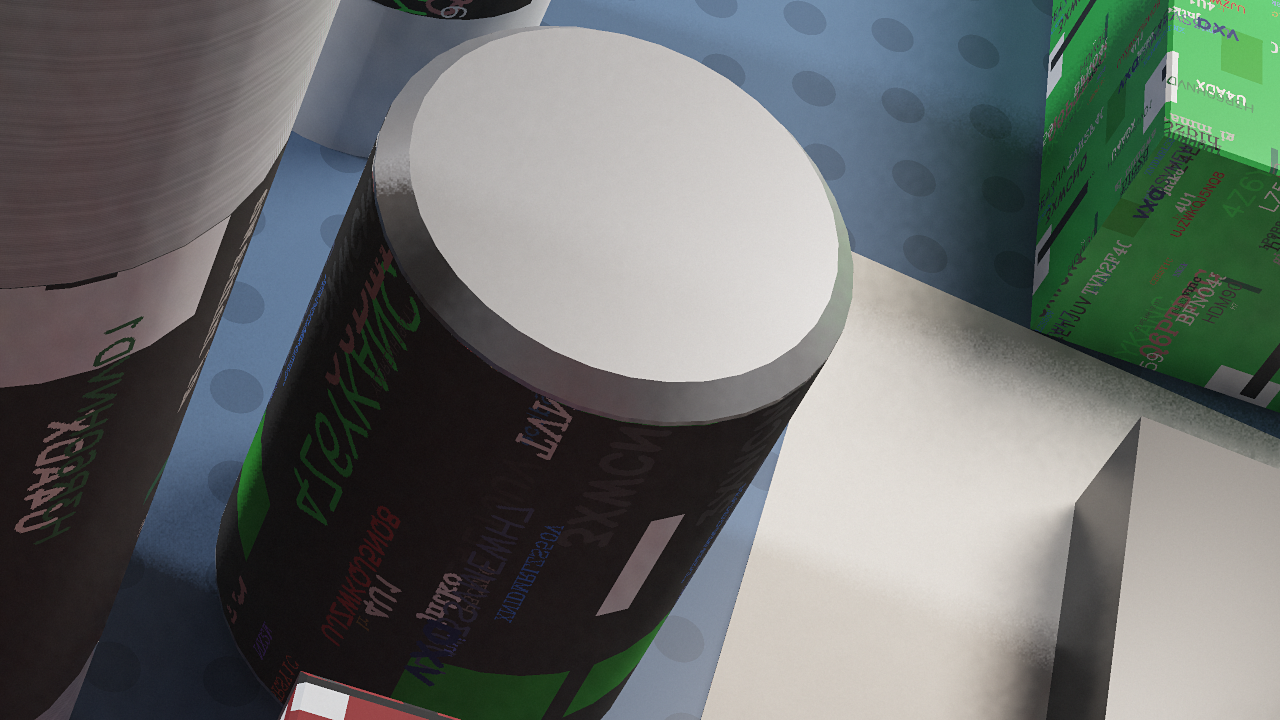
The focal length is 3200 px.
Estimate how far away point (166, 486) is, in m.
0.544
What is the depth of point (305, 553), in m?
0.496
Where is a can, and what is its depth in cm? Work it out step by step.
Position in the image: (531, 378)
Edges: (307, 309), (746, 488)
Apparent size = √((746 - 307)² + (488 - 309)²) = 474 px
Actual size ≈ 7.2 cm
Depth = focal length · actual size / apparent size = 3200 · 7.2 / 474 = 48.6 cm
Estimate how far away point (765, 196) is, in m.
0.476
